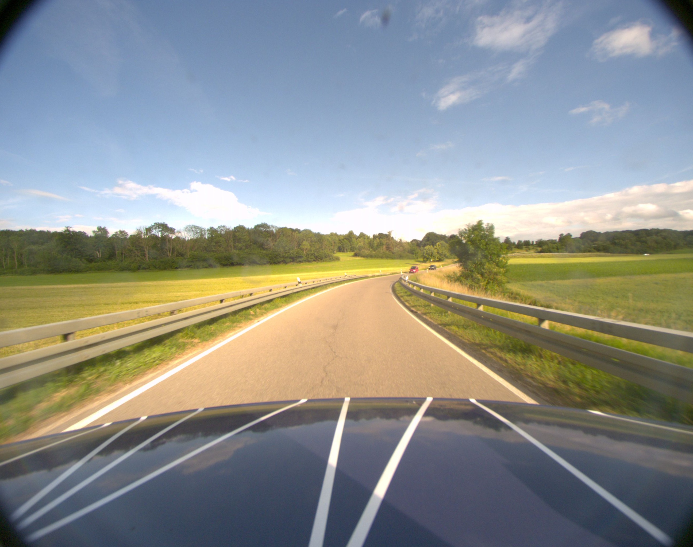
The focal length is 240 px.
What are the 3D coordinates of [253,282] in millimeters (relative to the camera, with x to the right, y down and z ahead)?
(-27259, 1951, 69881)

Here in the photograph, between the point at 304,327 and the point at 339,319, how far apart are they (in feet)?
5.45

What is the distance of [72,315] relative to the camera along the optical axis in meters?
33.3

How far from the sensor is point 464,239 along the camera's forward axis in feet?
78.6

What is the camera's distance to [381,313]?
9276 mm

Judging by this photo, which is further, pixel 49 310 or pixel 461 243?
pixel 49 310

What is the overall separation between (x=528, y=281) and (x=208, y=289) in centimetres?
7343

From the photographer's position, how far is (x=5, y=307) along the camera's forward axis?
40989 millimetres

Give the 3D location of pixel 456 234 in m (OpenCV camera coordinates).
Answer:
(10.94, -4.19, 24.57)

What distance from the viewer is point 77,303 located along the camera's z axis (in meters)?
42.4

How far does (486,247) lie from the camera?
884 inches

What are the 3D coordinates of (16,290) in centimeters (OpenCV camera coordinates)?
(-8846, 389, 6492)

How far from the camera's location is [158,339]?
14.9 ft

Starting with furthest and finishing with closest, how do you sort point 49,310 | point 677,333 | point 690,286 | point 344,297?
1. point 690,286
2. point 49,310
3. point 677,333
4. point 344,297

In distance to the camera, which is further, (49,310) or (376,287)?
(49,310)

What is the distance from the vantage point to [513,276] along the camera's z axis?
6249 cm

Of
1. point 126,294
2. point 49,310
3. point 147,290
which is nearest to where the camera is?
point 49,310

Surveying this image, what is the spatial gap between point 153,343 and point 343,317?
5.54m

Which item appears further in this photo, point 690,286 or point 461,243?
point 690,286

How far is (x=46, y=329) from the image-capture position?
2640 cm

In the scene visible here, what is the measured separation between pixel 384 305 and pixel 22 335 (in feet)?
123

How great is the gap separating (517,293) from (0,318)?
72.5m

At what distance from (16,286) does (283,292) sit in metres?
113
